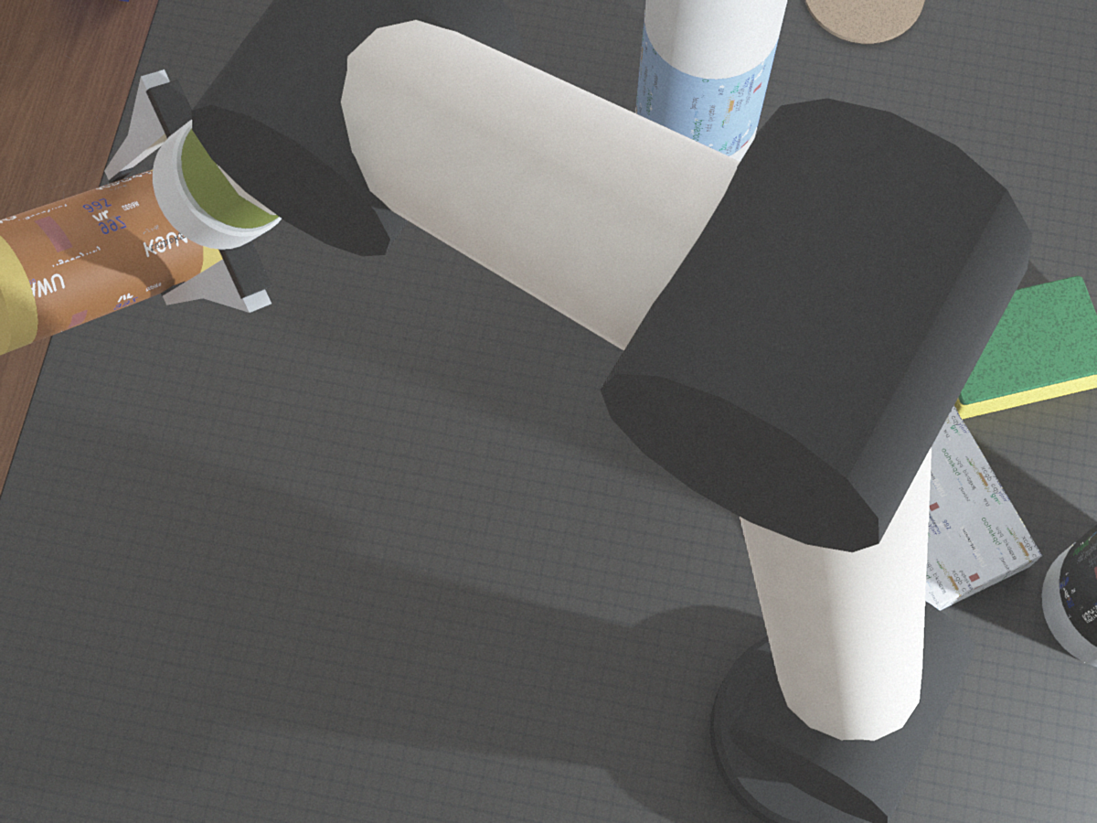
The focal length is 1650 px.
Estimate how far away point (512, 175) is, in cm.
57.8
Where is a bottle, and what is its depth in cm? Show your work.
Pixel: (89, 260)
Opposite edges: (69, 197), (113, 311)
Size in pixels = sqrt((113 - 69)^2 + (311 - 197)^2) = 122 px
Actual size ≈ 6.2 cm
Distance from the camera = focal length * actual size / size in pixels = 1650 * 6.2 / 122 = 83.9 cm
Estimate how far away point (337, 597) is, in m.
1.100
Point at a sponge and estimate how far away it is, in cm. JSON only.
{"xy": [1036, 349], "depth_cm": 111.5}
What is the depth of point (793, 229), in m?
0.490
